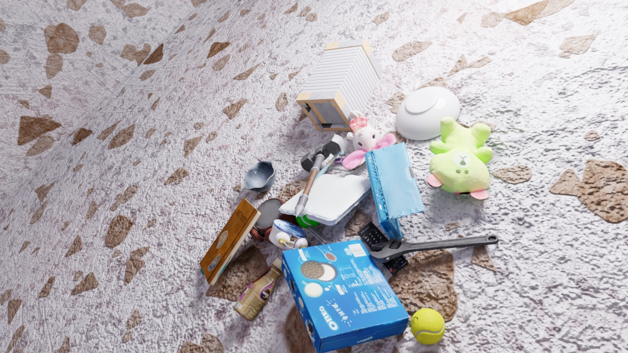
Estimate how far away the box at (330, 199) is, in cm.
117.0
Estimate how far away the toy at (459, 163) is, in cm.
104.3
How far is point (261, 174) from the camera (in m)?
1.361
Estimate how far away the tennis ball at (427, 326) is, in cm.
86.7
